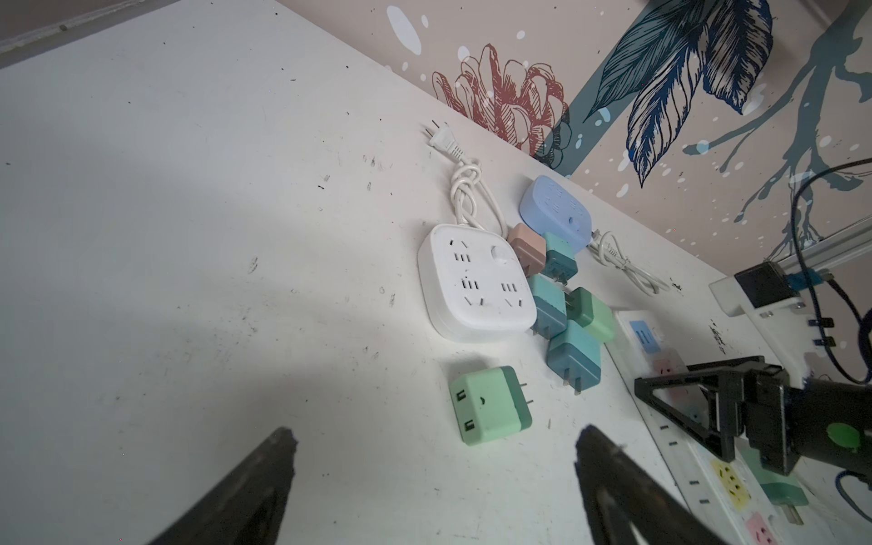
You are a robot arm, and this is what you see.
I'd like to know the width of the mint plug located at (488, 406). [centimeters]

4.9 centimeters

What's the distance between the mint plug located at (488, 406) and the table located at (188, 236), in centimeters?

21.9 centimeters

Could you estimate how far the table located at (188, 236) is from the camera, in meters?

0.196 meters

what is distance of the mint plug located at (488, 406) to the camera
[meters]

0.202 meters

